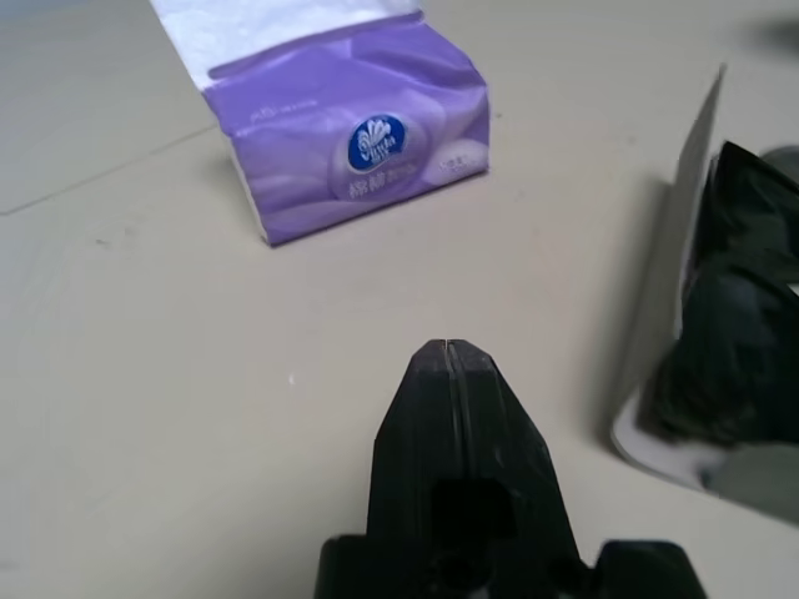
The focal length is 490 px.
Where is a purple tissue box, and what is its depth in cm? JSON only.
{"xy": [351, 121], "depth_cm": 20.4}
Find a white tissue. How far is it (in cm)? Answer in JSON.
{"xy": [212, 31], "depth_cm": 21.1}
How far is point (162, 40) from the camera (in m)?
0.52
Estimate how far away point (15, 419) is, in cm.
17.6
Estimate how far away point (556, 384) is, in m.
0.16
